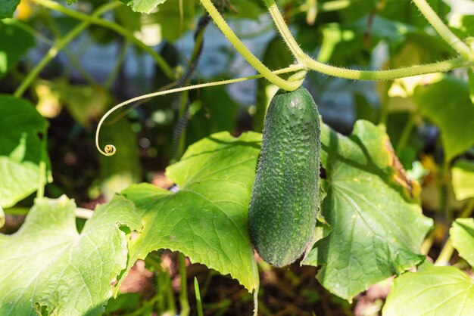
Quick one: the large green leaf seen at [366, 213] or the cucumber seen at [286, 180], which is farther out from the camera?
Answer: the large green leaf
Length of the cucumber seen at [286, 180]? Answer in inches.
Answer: approx. 4.3 in
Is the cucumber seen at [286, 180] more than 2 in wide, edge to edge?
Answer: no
